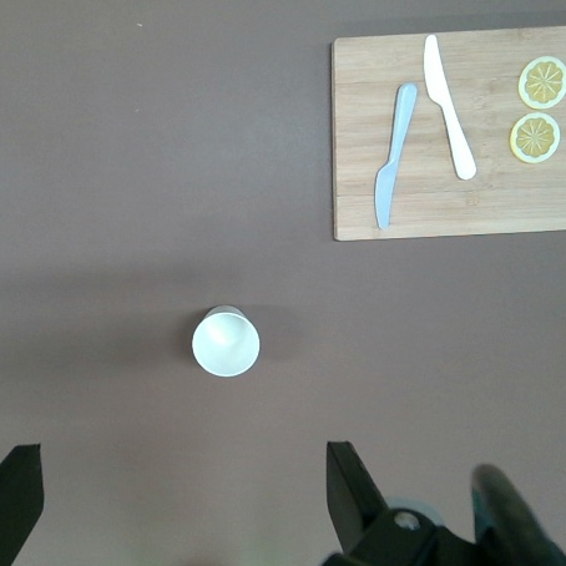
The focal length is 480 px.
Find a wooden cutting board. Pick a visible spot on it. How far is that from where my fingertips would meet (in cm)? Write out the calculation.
Where the fingertips would meet: at (184, 450), depth ~ 16.4 cm
Wooden cutting board: at (469, 135), depth ~ 58.8 cm
Forward = object depth - fingertip depth = 58.8 - 16.4 = 42.4 cm
Right of the fingertips ~ 32.2 cm
Down from the fingertips ~ -23.2 cm
Distance = sqrt(forward**2 + right**2 + down**2) = sqrt(42.4**2 + 32.2**2 + (-23.2)**2) = 58.1 cm
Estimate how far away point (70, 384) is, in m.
0.649
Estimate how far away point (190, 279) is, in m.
0.627
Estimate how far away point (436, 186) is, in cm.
59.7
